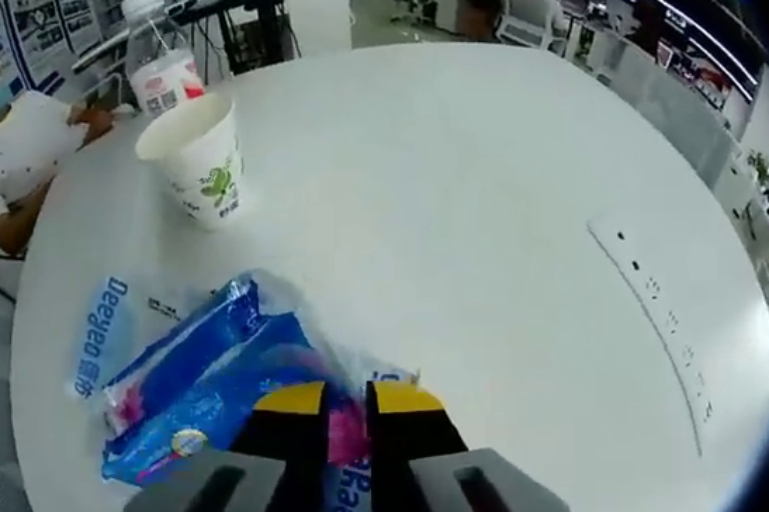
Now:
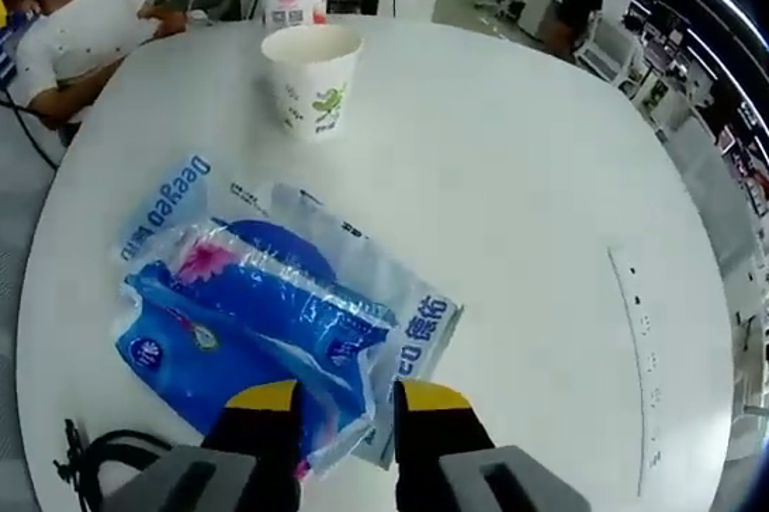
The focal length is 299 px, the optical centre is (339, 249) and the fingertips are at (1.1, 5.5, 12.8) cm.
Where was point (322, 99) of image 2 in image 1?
[208, 183]
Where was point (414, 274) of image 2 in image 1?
[355, 354]
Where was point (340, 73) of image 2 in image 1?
[220, 148]
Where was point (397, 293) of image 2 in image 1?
[340, 373]
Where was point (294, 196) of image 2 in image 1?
[207, 298]
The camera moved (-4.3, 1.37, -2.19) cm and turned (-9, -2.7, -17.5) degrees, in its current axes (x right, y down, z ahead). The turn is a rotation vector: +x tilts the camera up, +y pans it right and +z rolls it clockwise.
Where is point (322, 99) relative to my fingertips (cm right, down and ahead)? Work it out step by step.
Match in image 1: (208, 183)
Lens distortion: too large to triangulate
Depth by eye ≈ 18.8 cm
Right of the camera ≈ -1.2 cm
Down from the camera ≈ -10.4 cm
From the fingertips = (right, down, depth) - fingertips = (-1.2, -10.4, 18.8) - (1.1, 5.5, 12.8) = (-2.3, -15.9, 6.0) cm
Is that point where the fingertips would close? no
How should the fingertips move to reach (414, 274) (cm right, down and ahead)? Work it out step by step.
Match in image 1: (355, 354)
Lens distortion: small
Corrected for the turn = (355, 354) rotated by (9, 2.7, 17.5) degrees = (344, 306)
Parallax in x = 344 - 414 = -70 px
Pixels from centre = 344 - 339 = 5 px
Depth = (focal length * move right - pixels from centre * move ahead) / parallax = (299 * (-4.3) - 5 * (-2.19)) / (-70) = (-1285.7 - (-10.95)) / (-70) = -1274.75 / (-70) = 18.2 cm
Right of the camera = (x - centre x) * depth / focal length = (414 - 339) * 18.2 / 299 = 4.6 cm
Down from the camera = (y - centre y) * depth / focal length = (274 - 249) * 18.2 / 299 = 1.5 cm
From the fingertips = (right, down, depth) - fingertips = (4.6, 1.5, 18.2) - (1.1, 5.5, 12.8) = (3.5, -4.0, 5.4) cm
Is that point where the fingertips would close? no
